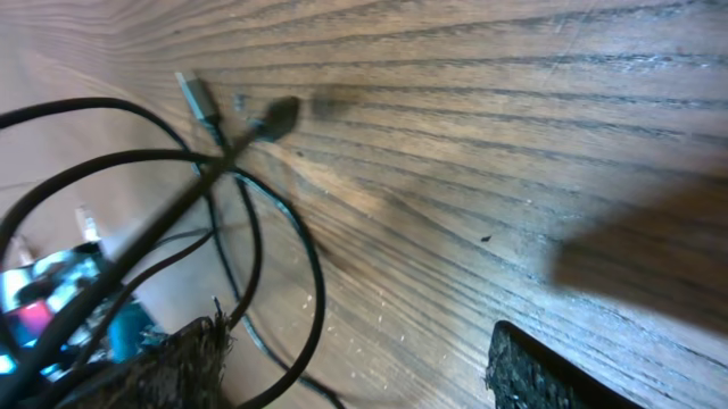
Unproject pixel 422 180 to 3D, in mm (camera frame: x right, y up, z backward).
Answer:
(20, 7, -120)

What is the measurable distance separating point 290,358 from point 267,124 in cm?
16.7

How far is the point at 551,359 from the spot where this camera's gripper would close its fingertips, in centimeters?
4.4

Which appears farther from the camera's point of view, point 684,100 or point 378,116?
point 378,116

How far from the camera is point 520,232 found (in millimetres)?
103

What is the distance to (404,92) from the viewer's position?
4.41 inches

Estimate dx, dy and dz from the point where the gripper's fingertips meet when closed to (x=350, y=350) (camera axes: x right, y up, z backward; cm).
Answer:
(-0.5, -4.3, -9.8)

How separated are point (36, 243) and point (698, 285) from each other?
94.3 cm

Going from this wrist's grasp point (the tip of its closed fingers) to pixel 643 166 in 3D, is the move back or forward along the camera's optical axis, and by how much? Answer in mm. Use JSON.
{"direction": "back", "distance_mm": 17}

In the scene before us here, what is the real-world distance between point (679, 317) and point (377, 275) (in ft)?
0.318

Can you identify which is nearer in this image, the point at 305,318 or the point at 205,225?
the point at 305,318

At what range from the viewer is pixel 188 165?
0.254 m

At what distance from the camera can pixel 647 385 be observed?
94 millimetres

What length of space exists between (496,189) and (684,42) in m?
0.049

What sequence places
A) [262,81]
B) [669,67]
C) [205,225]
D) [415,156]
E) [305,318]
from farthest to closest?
[205,225]
[305,318]
[262,81]
[415,156]
[669,67]

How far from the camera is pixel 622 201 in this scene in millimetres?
83

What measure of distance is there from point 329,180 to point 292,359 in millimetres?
157

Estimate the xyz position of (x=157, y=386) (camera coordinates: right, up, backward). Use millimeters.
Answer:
(-35, -32, -63)

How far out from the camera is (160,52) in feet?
0.716

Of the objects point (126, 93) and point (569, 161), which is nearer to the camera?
point (569, 161)

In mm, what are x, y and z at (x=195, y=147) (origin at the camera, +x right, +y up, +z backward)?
(-105, 35, -233)

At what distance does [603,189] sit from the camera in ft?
0.278

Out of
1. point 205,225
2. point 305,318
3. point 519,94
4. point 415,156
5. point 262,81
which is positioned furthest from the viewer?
point 205,225

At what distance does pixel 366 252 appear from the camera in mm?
153

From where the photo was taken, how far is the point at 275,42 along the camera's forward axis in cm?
14.4

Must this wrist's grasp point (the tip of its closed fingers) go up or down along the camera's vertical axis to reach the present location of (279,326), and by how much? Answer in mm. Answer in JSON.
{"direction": "down", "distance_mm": 48}

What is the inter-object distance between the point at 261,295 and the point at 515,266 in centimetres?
18.6
